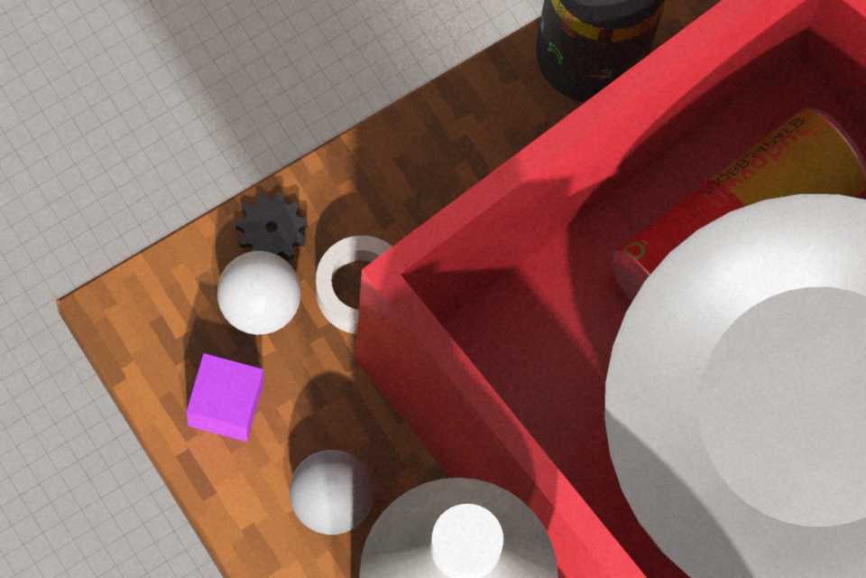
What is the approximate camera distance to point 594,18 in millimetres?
1793

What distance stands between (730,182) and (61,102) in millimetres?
1121

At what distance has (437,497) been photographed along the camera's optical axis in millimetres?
1592

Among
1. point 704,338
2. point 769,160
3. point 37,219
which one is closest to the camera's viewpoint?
point 704,338

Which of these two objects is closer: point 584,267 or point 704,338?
point 704,338

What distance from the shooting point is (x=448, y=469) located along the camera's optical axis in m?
1.844

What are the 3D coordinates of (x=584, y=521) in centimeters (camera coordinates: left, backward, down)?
(-7.0, -167.9, 10.8)

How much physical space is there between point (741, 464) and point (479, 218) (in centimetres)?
17.2

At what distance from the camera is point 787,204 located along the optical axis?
1.722 m

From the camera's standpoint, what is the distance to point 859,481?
1722 mm

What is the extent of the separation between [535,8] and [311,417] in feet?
3.610

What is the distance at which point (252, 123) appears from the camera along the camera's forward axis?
2.877m

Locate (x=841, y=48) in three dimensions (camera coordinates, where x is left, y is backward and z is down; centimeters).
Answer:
(-20.9, -185.9, -12.3)

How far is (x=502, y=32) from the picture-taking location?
2.907m

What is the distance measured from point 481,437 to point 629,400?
7.4 centimetres

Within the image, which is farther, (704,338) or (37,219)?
(37,219)

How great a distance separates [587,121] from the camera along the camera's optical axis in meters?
1.732
